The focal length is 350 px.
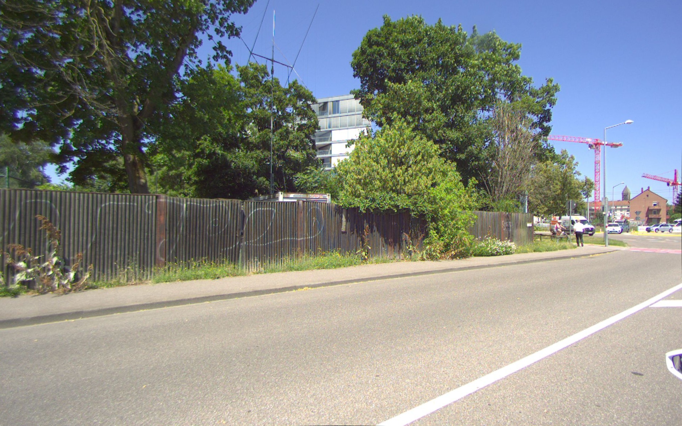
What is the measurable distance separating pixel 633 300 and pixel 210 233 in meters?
9.55

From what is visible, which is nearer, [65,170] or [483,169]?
[65,170]

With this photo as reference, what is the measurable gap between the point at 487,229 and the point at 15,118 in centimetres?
2007

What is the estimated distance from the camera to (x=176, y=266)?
8.70 meters

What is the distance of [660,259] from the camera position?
1445cm

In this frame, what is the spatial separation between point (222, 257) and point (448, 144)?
16339mm

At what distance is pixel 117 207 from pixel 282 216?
168 inches

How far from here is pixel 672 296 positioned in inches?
277

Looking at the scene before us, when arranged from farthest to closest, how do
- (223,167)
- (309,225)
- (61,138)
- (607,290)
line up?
(223,167) → (61,138) → (309,225) → (607,290)

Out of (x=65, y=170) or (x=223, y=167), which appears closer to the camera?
(x=65, y=170)

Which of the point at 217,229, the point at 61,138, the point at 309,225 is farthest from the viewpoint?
the point at 61,138

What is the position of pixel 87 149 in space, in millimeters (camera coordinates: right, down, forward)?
(-12486, -3068, 17049)

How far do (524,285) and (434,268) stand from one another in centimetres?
311

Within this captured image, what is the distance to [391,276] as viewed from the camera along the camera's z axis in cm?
967

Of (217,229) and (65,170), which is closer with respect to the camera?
(217,229)

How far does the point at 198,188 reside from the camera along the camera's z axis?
108ft

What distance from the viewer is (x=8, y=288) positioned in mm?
6785

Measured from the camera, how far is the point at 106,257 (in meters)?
8.02

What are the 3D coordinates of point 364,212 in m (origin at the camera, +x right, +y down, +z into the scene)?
(0.78, -0.10, 12.67)

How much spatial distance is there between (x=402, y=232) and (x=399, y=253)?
2.67 feet

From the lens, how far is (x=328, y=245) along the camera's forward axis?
460 inches

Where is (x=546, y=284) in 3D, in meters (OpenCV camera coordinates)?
(4.86, 1.60, 8.37)

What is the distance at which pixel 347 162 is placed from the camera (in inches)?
699
